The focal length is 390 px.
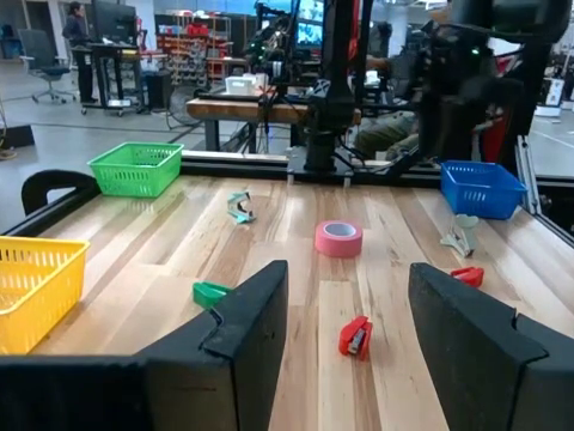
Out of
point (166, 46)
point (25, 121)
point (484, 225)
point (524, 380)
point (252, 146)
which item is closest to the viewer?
point (524, 380)

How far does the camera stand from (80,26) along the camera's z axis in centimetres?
396.0

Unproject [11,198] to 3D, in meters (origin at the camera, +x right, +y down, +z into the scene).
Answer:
(-1.792, -0.113, 2.649)

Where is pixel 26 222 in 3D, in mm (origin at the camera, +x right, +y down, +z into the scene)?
(-333, 9, 520)

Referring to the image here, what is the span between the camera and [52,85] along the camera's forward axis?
4.387 m

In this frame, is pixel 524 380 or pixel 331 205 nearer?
pixel 524 380

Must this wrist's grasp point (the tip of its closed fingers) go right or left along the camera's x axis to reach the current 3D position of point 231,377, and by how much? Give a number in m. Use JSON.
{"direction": "left", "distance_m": 0.027}

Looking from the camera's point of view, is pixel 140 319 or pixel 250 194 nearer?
pixel 140 319

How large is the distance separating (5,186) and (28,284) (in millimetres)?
3019

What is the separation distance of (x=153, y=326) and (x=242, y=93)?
4.581 ft

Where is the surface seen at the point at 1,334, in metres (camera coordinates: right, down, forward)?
(-0.208, 0.087, 0.296)

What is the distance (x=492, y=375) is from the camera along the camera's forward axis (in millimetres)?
63

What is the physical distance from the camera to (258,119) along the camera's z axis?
4.976 ft

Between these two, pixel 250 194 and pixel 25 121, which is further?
pixel 25 121

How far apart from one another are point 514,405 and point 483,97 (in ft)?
1.356

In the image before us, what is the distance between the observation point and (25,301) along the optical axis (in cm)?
30.3

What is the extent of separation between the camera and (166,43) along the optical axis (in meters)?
3.531

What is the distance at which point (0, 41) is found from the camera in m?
4.391

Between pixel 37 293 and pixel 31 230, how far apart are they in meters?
0.235

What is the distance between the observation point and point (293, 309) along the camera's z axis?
1.265 feet

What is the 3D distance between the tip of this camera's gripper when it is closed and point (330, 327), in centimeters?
26.7

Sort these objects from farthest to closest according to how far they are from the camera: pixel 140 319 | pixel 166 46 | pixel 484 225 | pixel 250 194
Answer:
pixel 166 46 > pixel 250 194 > pixel 484 225 > pixel 140 319

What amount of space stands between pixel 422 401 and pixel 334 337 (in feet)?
0.307

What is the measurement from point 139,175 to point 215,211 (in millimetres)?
138

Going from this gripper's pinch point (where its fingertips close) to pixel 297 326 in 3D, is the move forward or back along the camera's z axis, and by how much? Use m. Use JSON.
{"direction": "forward", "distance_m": 0.254}

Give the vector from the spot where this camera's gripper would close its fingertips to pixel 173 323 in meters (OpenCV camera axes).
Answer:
(-0.121, 0.079, 0.254)

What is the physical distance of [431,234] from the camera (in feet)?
1.813
